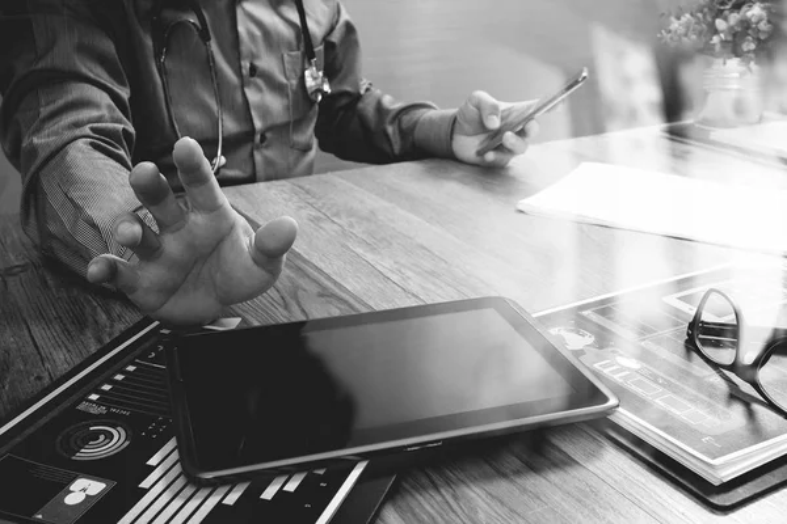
Do you think the smartphone or the digital tablet is closer to the camera?

digital tablet

Do you think pixel (659, 307) or pixel (395, 410) is closer to the camera?

pixel (395, 410)

Do you think the eyeglasses lens at (718, 329) or pixel (226, 110) is closer to the camera?

eyeglasses lens at (718, 329)

Please compute the straight-line distance between pixel (226, 110) and the smartphone at (529, 113). Report lengths in mm. A rough figure will do. Digits only.

332

Tell me the distance between the camera and pixel (74, 193). Report lengths in mm. A rough figure will do. Digits only.

932

